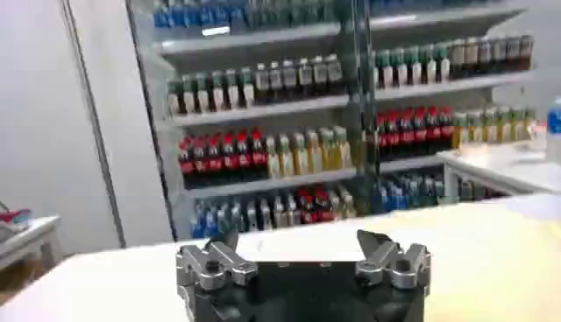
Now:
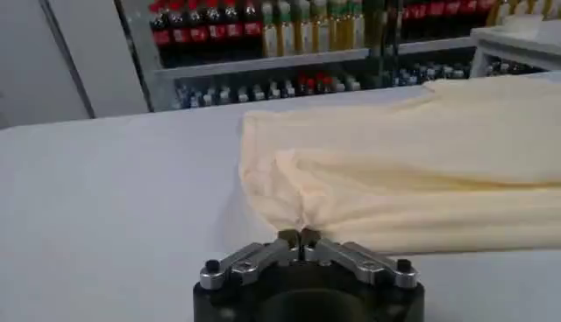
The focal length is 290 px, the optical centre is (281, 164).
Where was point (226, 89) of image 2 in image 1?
[237, 205]
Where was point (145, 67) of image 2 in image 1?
[171, 189]
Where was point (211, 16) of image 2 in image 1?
[226, 149]
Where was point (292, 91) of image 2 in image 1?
[294, 205]
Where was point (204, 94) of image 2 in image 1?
[218, 210]
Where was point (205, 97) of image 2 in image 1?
[219, 213]
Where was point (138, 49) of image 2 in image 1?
[167, 175]
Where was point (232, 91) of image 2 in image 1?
[242, 206]
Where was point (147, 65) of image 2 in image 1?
[173, 187]
